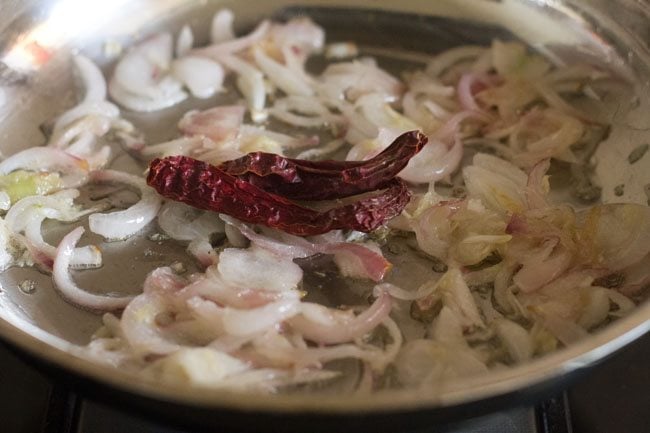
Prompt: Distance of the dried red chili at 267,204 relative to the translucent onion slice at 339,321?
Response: 4.1 cm or so.

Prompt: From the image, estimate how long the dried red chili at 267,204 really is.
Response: I'd guess 6.6 cm.

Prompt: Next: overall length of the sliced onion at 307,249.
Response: Around 4.3 cm, longest side.

